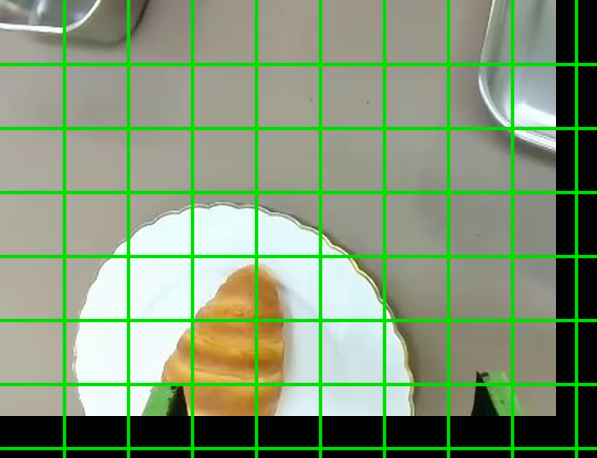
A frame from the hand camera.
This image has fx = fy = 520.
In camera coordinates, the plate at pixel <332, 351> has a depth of 10.8 inches.
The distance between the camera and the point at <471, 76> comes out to 10.5 inches.
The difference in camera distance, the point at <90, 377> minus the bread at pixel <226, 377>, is 2.1 inches.
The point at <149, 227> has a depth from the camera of 12.2 inches.
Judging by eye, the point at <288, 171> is 11.7 inches from the camera.
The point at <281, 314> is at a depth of 11.2 inches.
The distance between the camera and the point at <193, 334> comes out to 11.2 inches.
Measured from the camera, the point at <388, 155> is 11.0 inches away.
